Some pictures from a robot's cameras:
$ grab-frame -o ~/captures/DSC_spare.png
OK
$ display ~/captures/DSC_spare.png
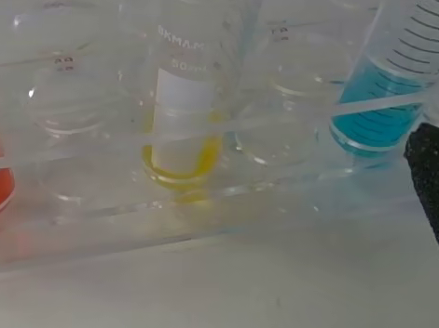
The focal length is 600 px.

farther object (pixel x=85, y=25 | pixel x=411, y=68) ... Pixel x=85, y=25.
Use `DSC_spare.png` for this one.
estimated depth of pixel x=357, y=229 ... 253 millimetres.
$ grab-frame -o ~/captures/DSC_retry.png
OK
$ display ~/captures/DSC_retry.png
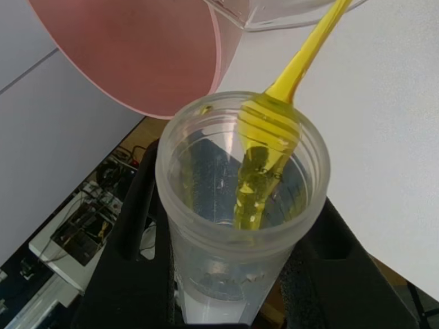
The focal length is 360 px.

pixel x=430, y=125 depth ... 231 millimetres.
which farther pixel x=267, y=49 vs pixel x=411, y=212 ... Pixel x=411, y=212.
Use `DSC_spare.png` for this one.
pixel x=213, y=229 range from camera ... 244 millimetres.
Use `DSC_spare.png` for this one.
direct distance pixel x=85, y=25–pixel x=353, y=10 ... 148 millimetres.
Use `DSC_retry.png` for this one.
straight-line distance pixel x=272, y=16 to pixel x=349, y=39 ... 51 millimetres.
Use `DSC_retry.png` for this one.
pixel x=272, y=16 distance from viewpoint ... 235 millimetres.
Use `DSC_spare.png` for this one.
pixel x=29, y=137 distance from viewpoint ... 261 millimetres.
